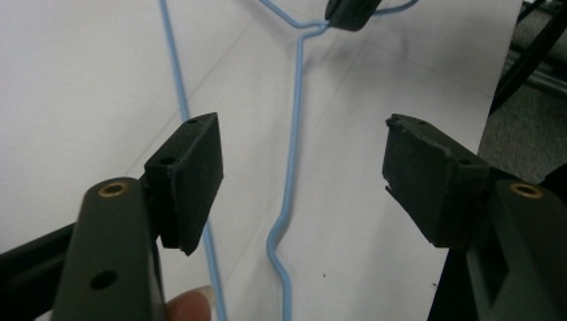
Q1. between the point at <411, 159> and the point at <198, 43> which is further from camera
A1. the point at <198, 43>

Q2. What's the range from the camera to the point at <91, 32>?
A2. 23.3 cm

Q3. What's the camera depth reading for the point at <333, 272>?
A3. 16.9 cm

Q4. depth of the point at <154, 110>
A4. 20.7 cm

